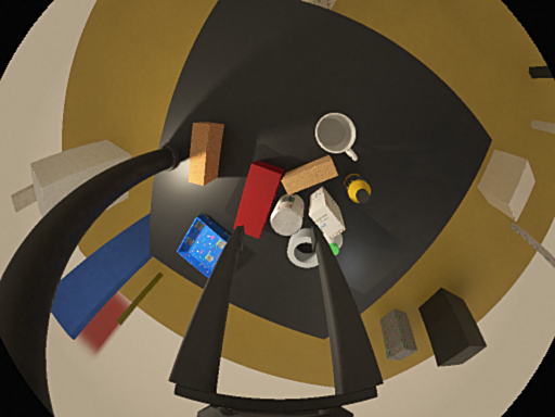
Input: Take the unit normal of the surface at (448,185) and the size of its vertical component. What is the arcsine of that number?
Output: approx. 90°
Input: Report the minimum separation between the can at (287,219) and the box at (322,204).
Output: approx. 24 millimetres
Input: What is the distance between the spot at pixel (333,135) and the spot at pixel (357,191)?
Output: approx. 156 millimetres
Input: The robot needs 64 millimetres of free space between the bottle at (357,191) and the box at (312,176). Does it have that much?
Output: no
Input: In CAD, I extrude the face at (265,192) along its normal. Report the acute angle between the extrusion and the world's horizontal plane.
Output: approx. 90°
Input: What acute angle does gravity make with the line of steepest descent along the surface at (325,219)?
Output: approx. 90°
